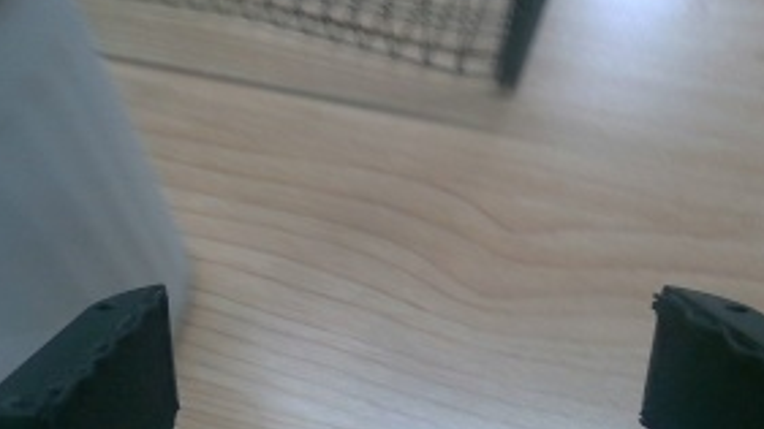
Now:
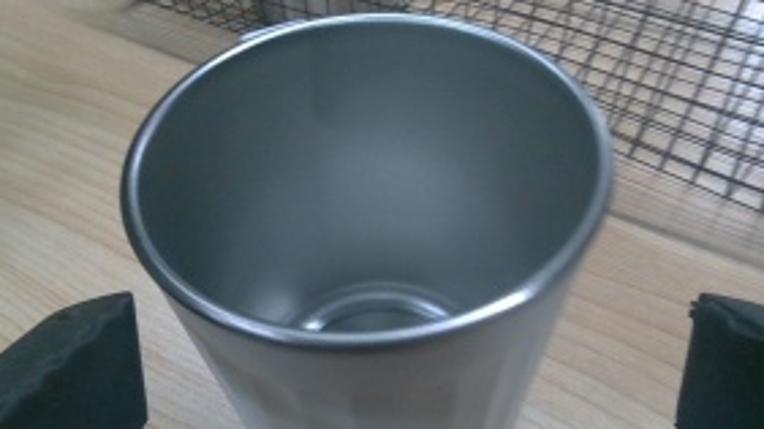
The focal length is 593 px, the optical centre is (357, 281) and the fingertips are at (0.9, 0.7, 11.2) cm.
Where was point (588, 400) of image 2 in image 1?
[278, 280]
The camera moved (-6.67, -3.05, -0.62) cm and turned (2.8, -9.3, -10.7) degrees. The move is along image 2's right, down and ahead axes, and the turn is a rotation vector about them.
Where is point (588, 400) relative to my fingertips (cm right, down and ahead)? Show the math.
Same point in image 1: (278, 280)
Lens distortion: small
Corrected for the turn = (278, 280) rotated by (-2.8, 9.3, 10.7) degrees = (373, 303)
Shift in x = 373 - 588 = -215 px
Pixels from centre = 373 - 357 = 16 px
Depth = (focal length * move right - pixels from centre * move ahead) / shift = (593 * (-6.67) - 16 * (-0.62)) / (-215) = (-3955.31 - (-9.92)) / (-215) = -3945.39 / (-215) = 18.4 cm
Right of the camera = (x - centre x) * depth / focal length = (588 - 357) * 18.4 / 593 = 7.2 cm
Down from the camera = (y - centre y) * depth / focal length = (400 - 281) * 18.4 / 593 = 3.7 cm
Offset = (right, down, depth) - fingertips = (7.2, 3.7, 18.4) - (0.9, 0.7, 11.2) = (6.3, 3.0, 7.2) cm
Would closing now pinch that exact spot? no
